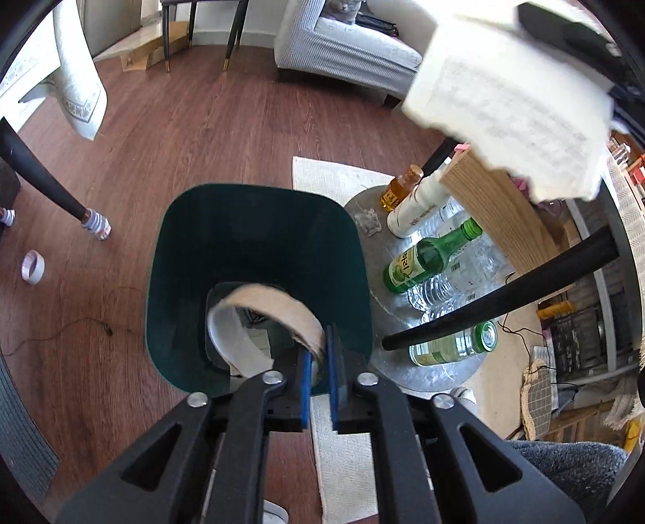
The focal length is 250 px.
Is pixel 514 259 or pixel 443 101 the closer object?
pixel 443 101

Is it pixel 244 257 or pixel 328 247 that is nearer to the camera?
pixel 328 247

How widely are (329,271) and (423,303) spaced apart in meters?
0.22

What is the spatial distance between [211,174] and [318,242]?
16.80 inches

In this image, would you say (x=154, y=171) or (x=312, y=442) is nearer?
(x=312, y=442)

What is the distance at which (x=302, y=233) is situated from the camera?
0.35 metres

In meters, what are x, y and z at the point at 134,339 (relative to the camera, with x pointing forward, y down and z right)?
(0.384, 0.148, -0.379)

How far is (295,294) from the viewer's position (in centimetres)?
50.2

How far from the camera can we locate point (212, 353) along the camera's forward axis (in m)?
0.42

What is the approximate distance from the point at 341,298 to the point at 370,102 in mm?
1131

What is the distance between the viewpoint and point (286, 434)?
0.41m

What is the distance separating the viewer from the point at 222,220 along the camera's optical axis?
1.020 feet

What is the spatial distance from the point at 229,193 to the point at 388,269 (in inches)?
11.99

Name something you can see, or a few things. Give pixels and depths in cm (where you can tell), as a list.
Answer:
- dark green bin [258,226]: 34.0 cm
- cardboard tape ring [278,306]

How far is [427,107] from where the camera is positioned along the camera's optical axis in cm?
6.3

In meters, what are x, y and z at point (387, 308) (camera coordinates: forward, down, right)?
(0.434, 0.076, 0.122)

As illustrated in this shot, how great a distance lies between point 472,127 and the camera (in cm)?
5.9

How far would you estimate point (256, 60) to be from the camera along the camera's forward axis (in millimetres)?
925
